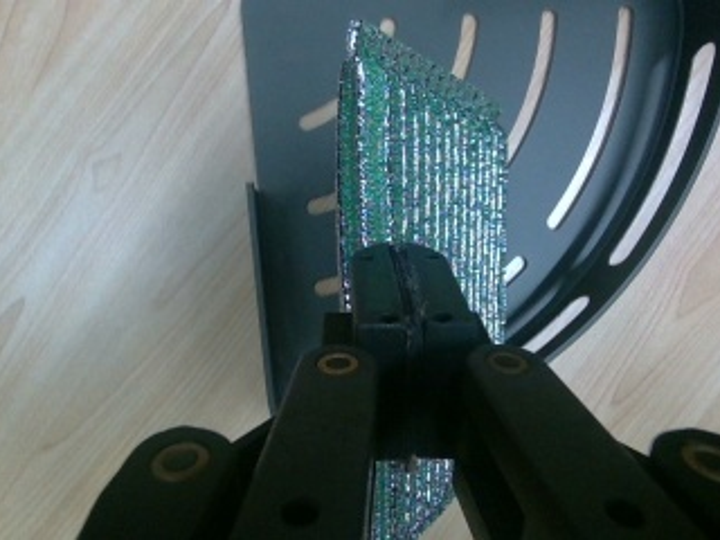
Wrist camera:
(1) How much distance lies between the rack seen at (637, 147) and point (662, 169), point to point? Reply in plain English.
Solution: The vector from the rack seen at (637, 147) to point (662, 169) has a length of 0.021 m.
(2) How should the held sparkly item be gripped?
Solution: Grip it gently but firmly, since it looks soft and could deform.
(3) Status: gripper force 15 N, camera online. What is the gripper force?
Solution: 15 N
(4) depth of point (662, 169)
Reply in plain English.
Solution: By my estimate, point (662, 169) is 0.260 m from the camera.
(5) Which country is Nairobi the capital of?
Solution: Kenya
(6) Figure out whether point (691, 248) or point (460, 228) is nearer the camera. Reply in plain English.
Solution: Of point (460, 228) and point (691, 248), the camera is closer to point (460, 228).
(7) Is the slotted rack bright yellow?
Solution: No, it's dark grey.
(8) What's the depth of the rack seen at (637, 147) in this frame? Reply in plain English.
Solution: The depth of the rack seen at (637, 147) is 0.253 m.
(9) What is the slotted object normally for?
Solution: Holding things while letting water drain
